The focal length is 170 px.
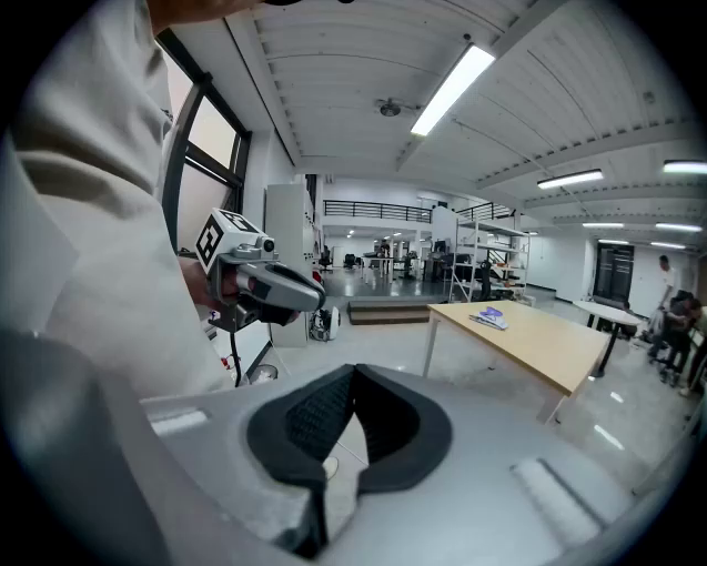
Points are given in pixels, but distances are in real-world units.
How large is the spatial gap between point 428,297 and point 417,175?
2.628 m

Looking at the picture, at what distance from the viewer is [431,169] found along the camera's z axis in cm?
288.0

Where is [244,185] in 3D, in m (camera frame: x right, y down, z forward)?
(-1.267, -1.123, 1.578)

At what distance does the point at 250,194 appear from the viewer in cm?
160.4

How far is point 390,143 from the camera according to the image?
7.210ft

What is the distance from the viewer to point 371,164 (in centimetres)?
277.4

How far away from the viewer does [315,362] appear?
5.592ft

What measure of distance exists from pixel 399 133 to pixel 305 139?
1452 millimetres

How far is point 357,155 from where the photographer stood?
8.685ft

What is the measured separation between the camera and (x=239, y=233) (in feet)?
0.634

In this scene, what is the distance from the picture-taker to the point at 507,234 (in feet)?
10.360

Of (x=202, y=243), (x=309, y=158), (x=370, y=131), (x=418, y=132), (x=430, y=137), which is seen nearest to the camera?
(x=202, y=243)

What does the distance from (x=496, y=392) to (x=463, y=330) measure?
1.079 meters

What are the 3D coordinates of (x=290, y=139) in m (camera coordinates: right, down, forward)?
(-0.960, -2.158, 1.957)

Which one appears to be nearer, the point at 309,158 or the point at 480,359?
the point at 480,359

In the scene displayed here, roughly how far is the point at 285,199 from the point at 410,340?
2436 millimetres

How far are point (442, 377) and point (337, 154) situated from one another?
3.726 metres

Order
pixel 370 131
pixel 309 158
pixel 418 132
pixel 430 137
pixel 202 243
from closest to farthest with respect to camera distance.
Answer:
pixel 202 243 → pixel 418 132 → pixel 430 137 → pixel 370 131 → pixel 309 158

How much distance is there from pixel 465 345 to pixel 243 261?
2.644 meters

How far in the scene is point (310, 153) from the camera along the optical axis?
8.416ft

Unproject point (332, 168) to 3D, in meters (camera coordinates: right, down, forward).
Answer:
(-0.398, -2.136, 2.728)

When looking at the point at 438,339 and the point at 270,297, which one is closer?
the point at 270,297
